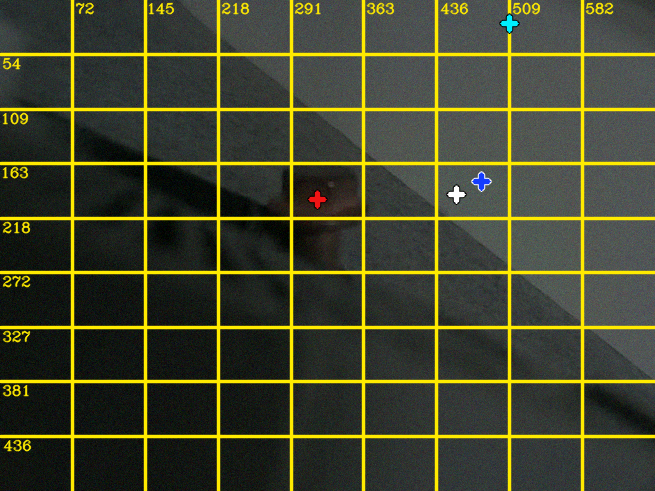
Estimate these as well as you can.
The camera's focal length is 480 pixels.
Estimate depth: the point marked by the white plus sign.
461 mm.

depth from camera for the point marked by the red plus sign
93 mm.

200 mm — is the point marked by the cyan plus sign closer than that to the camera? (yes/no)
No.

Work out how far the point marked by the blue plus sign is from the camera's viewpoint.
445 mm.

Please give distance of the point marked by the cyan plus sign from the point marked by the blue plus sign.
134 mm.

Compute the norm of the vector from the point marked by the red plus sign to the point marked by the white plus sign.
392 mm.

